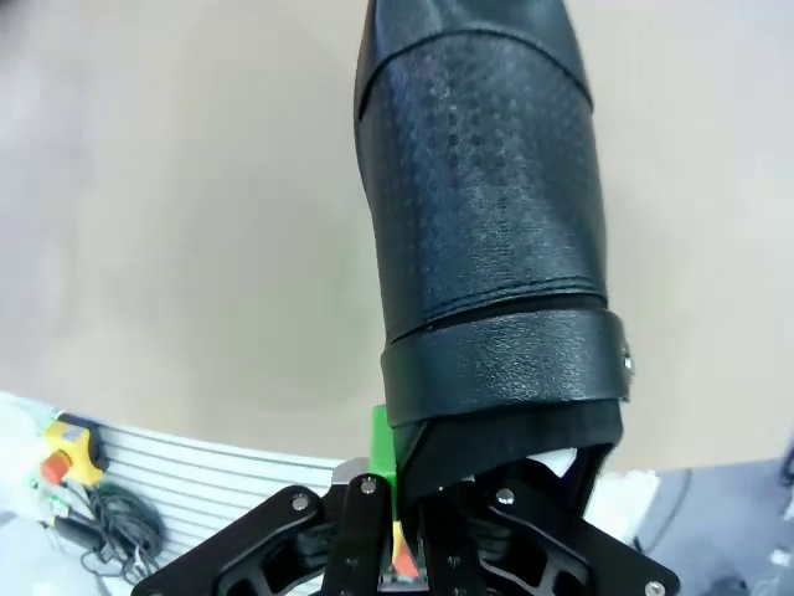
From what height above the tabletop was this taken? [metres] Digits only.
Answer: 0.271
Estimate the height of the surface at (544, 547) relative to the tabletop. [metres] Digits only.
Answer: 0.207
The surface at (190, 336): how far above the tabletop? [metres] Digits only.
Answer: 0.000
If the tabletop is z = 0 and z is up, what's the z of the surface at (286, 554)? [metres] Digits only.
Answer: 0.207
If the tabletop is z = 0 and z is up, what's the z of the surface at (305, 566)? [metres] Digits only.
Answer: 0.203
